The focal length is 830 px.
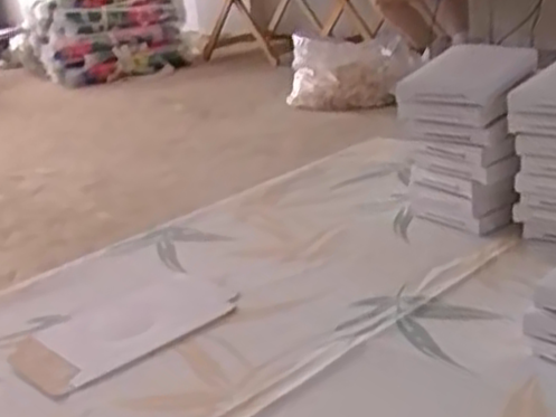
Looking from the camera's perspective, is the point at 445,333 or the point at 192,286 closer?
the point at 445,333

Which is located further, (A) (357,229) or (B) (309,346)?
(A) (357,229)

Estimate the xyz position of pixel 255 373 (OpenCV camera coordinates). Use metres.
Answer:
(-0.016, 0.117, 0.585)

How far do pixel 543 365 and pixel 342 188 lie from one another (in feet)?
1.460

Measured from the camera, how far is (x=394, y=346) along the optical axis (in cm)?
59.9

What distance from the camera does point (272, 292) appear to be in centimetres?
71.3

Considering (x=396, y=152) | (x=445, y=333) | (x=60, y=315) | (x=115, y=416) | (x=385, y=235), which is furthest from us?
(x=396, y=152)

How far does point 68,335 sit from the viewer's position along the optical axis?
671 millimetres

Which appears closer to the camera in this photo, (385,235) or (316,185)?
(385,235)

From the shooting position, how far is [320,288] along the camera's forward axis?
0.711m

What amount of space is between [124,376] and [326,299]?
0.181 meters

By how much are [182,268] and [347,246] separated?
0.161 m

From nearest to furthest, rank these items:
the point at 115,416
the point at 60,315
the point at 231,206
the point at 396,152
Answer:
the point at 115,416 → the point at 60,315 → the point at 231,206 → the point at 396,152

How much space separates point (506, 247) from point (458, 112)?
0.129m

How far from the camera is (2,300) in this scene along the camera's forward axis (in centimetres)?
75.1

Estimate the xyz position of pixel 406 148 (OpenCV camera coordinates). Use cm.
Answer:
(15.7, -7.4, 101.5)

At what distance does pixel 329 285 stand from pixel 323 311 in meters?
0.064

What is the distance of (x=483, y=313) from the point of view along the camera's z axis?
2.052 feet

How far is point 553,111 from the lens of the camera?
66.8 centimetres

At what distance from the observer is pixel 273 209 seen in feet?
2.927

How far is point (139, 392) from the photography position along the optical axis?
22.43 inches

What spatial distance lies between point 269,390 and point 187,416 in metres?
0.058

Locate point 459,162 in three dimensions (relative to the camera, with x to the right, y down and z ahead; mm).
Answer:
(165, -42, 757)
